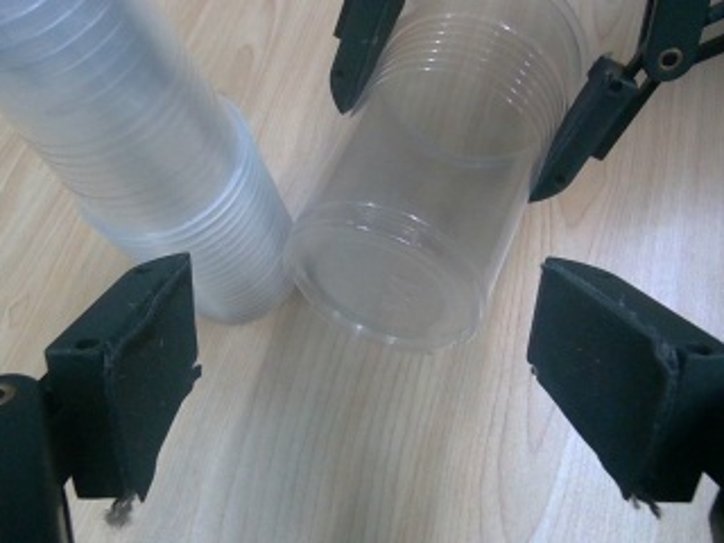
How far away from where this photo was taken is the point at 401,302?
0.120 m

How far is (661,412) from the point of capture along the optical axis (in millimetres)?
73

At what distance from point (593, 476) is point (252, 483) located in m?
0.141

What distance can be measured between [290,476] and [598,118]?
179 mm

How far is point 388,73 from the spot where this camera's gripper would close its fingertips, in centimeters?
6.6

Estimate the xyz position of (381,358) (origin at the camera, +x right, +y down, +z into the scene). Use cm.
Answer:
(0.8, 4.1, 23.1)

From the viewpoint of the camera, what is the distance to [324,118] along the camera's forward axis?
0.981 ft

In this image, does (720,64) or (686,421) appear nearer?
(686,421)

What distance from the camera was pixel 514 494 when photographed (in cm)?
20.1

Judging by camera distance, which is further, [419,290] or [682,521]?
[682,521]

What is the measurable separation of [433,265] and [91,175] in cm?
11.0

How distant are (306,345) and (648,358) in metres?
0.179

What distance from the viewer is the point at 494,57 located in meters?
0.130

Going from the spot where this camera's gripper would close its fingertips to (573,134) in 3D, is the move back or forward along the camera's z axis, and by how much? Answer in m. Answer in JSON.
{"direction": "forward", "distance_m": 0.022}

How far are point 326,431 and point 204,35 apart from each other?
0.294m

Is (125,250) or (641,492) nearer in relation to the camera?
(641,492)

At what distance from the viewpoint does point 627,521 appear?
0.635ft

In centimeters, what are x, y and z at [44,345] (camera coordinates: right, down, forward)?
(-17.7, 4.1, 25.7)

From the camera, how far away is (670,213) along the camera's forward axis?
0.800 feet

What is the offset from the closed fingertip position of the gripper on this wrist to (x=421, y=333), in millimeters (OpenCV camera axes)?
(15, 8, 13)

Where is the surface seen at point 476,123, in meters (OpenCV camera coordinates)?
(0.027, -0.036, 0.122)

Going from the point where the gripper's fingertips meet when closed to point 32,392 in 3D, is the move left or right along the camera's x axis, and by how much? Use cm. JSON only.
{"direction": "left", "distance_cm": 4.3}

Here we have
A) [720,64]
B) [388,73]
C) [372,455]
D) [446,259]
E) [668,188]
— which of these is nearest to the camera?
[446,259]

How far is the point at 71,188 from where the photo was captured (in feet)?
0.511

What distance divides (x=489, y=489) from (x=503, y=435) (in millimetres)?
22

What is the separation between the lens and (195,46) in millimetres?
345

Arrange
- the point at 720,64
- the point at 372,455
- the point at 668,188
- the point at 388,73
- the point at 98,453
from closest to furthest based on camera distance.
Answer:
1. the point at 98,453
2. the point at 388,73
3. the point at 372,455
4. the point at 668,188
5. the point at 720,64
